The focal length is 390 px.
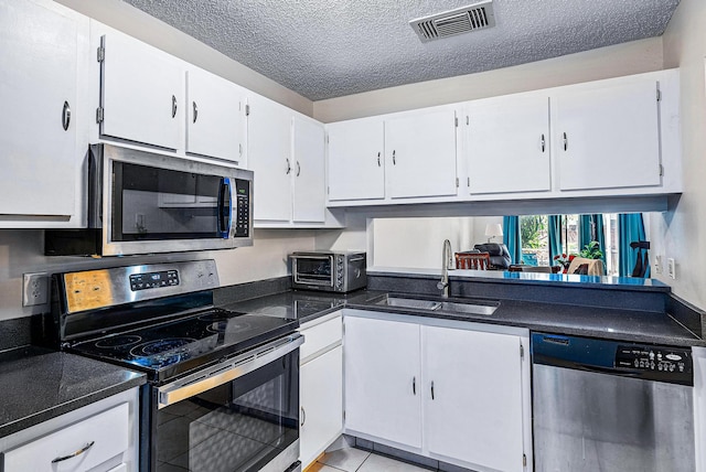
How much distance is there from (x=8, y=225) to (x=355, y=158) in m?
1.91

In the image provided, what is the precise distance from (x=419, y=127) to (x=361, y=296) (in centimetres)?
117

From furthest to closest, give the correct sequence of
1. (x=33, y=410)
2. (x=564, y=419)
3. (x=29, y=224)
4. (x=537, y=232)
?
(x=537, y=232)
(x=564, y=419)
(x=29, y=224)
(x=33, y=410)

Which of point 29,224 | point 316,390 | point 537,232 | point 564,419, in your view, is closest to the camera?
point 29,224

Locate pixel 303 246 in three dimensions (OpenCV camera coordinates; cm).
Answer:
(-39, 8, 309)

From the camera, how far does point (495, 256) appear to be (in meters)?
3.94

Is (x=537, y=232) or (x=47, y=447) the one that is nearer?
(x=47, y=447)

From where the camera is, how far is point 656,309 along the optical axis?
2.11 m

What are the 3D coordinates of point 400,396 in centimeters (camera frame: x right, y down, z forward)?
(27, 91, 222)

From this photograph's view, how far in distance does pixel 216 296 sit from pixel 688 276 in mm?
2380

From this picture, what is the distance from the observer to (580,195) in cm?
209

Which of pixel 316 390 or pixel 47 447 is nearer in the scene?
pixel 47 447

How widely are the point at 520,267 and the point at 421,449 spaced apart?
7.55 feet

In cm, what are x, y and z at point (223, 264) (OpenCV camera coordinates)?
(-77, 17, 234)

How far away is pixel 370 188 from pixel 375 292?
2.45 feet

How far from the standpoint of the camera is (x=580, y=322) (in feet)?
6.16

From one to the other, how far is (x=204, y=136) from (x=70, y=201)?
0.68 meters

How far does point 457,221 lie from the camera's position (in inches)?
164

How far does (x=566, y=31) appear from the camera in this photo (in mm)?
2115

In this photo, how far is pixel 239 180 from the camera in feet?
6.45

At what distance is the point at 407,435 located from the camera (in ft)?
7.22

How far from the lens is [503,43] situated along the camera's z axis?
88.0 inches
